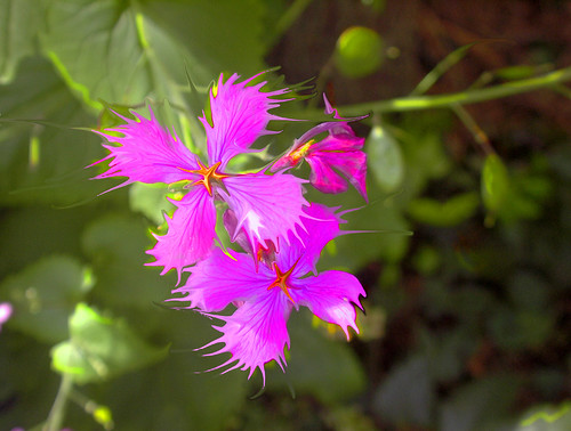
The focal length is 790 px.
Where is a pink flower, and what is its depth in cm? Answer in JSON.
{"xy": [212, 175], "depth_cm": 9.1}
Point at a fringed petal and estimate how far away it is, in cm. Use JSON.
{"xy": [146, 153], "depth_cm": 8.8}
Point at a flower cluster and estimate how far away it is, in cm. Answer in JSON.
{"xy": [248, 218], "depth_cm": 8.7}
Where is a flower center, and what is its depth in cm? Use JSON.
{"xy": [207, 176], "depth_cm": 9.0}
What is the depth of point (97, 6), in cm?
13.5
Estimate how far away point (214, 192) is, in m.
0.091
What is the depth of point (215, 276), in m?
0.090
